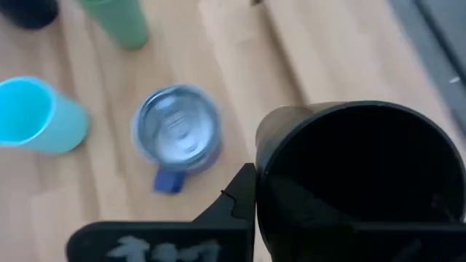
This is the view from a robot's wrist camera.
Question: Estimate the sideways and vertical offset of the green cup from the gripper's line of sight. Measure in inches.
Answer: left: 6.5 and up: 3.7

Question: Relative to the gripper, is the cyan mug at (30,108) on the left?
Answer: Yes.

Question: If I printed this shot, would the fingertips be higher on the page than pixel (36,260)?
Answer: Yes.

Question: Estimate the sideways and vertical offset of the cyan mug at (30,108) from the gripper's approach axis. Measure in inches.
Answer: left: 11.7 and down: 1.1

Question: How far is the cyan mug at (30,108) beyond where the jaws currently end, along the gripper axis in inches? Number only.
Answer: 8.7

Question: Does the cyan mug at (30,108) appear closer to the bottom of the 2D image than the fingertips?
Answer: No.

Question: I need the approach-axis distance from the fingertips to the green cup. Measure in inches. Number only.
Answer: 9.7

